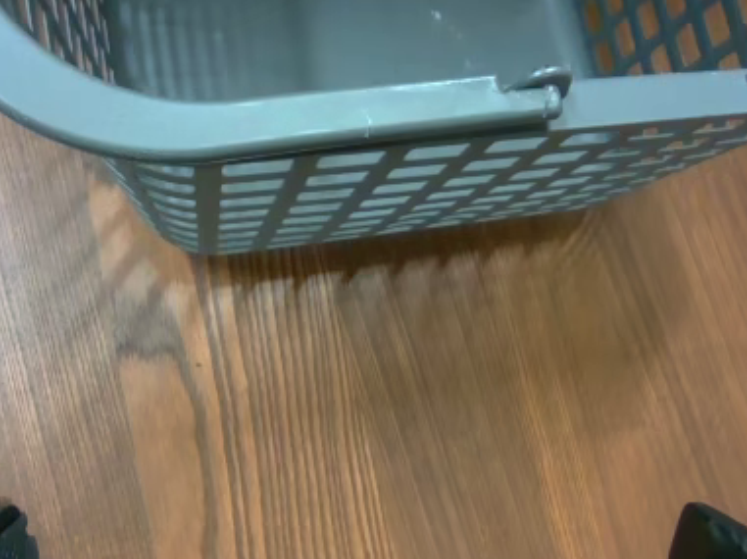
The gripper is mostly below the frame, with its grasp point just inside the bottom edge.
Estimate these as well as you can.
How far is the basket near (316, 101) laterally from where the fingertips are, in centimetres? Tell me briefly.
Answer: Around 1.0 centimetres to the left.
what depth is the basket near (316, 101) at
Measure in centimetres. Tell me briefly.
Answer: Somewhere near 17.3 centimetres.
